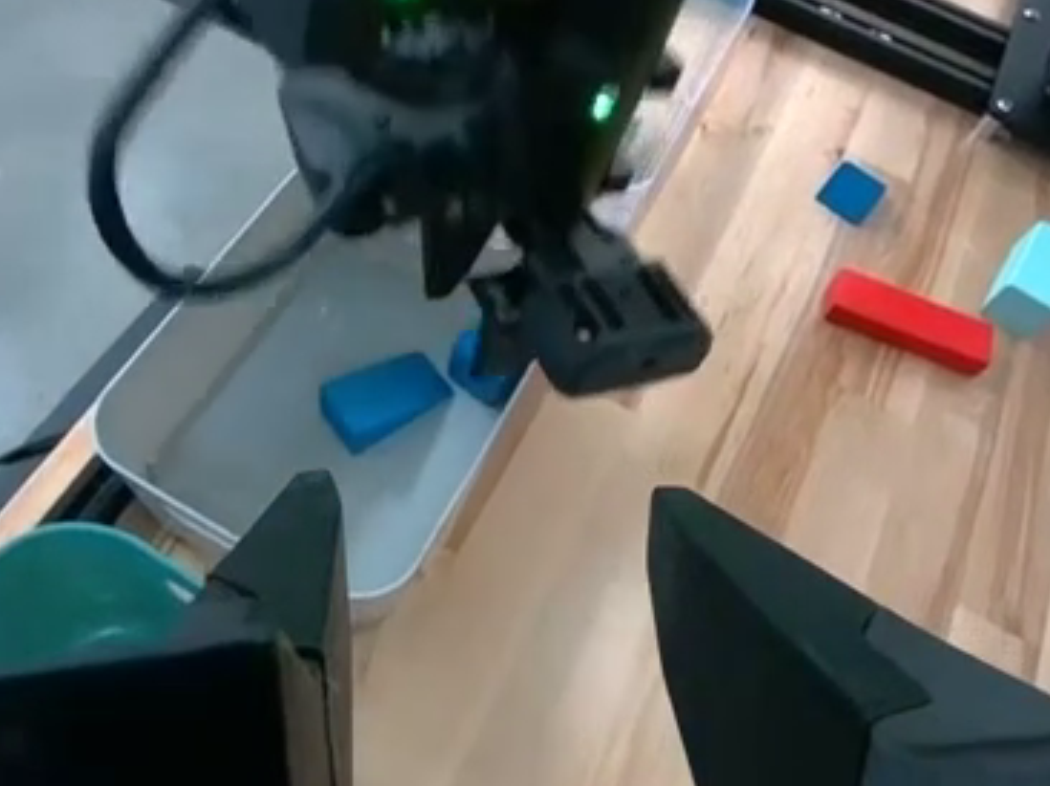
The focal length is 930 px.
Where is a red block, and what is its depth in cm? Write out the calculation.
Location: (873, 308)
Endpoints: (831, 291), (991, 354)
Size in pixels = sqrt((991 - 831)^2 + (354 - 291)^2) = 172 px
Actual size ≈ 9.2 cm
Depth = focal length * actual size / size in pixels = 930 * 9.2 / 172 = 49.7 cm
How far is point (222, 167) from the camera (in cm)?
155.5
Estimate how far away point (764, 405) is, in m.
0.485
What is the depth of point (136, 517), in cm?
41.2
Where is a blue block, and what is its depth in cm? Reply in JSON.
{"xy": [371, 403], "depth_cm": 43.0}
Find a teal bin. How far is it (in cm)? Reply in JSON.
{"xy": [76, 595], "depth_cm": 36.6}
